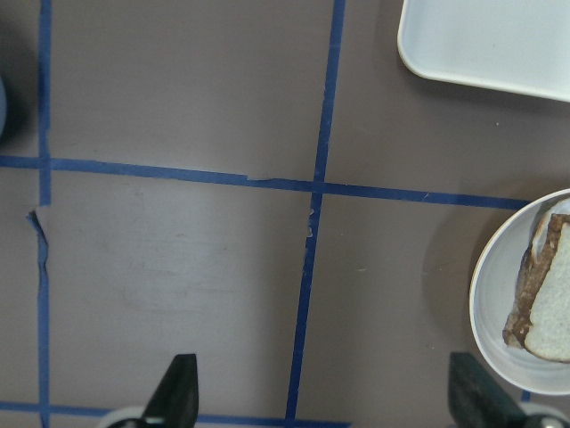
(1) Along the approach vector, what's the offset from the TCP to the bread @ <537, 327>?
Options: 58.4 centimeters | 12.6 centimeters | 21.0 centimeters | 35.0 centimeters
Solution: 21.0 centimeters
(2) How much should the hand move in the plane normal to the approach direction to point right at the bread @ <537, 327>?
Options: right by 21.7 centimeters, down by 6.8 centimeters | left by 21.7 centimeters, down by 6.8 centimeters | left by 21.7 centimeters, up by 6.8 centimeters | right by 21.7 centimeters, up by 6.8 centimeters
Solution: right by 21.7 centimeters, down by 6.8 centimeters
